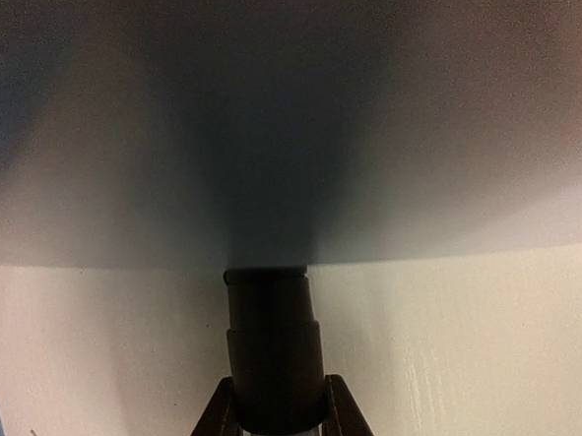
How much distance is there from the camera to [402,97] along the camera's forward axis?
50mm

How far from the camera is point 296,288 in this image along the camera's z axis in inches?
3.46

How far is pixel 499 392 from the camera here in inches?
4.60

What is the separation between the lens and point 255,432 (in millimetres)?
67

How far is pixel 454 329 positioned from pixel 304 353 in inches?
3.02

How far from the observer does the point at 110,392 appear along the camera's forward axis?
11.2cm

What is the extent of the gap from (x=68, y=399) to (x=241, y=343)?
0.322 feet

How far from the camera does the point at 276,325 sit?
0.082m

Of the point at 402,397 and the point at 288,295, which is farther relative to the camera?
the point at 402,397

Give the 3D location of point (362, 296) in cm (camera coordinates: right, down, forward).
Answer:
(2.7, 3.0, 12.5)

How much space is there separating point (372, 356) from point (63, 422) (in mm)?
137

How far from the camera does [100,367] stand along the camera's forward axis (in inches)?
4.48

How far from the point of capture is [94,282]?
12.1cm

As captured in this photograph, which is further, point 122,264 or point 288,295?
point 122,264

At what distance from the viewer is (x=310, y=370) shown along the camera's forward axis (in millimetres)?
80

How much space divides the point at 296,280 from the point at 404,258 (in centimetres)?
5.3

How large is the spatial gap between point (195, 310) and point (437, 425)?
11.0cm

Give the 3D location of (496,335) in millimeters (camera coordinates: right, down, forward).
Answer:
(89, 51, 122)

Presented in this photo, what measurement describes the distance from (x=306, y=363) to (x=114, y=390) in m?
0.088

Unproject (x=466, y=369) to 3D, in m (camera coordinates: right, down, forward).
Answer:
(0.073, 0.063, 0.119)
